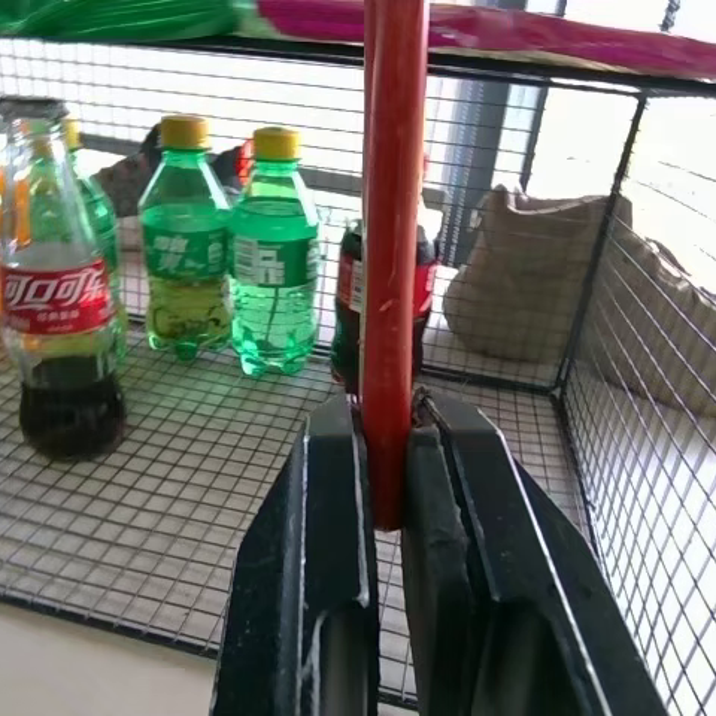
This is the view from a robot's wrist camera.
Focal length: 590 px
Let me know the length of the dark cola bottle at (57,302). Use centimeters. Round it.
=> 17 centimeters
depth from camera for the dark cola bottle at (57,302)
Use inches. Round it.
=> 11 inches
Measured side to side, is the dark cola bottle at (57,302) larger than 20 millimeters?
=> yes
